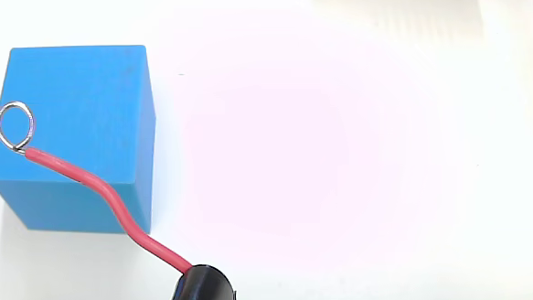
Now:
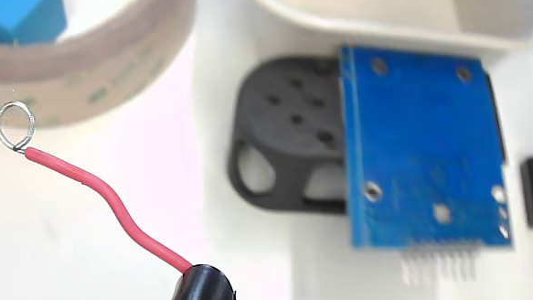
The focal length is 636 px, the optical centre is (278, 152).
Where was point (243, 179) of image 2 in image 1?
out of view
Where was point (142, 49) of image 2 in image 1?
out of view
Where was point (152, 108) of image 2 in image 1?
out of view
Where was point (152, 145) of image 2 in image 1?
out of view
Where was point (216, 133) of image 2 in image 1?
out of view
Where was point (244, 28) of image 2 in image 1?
out of view
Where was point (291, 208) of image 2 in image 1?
out of view
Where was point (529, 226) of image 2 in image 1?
out of view
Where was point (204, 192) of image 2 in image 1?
out of view
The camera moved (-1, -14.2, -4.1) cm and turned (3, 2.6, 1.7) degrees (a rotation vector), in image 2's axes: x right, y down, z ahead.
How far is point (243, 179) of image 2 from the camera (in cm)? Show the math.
In image 1: out of view, so can't triangulate
Depth by eye ≈ 37.0 cm
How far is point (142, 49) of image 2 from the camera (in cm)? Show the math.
In image 1: out of view, so can't triangulate
Depth by eye ≈ 35.2 cm
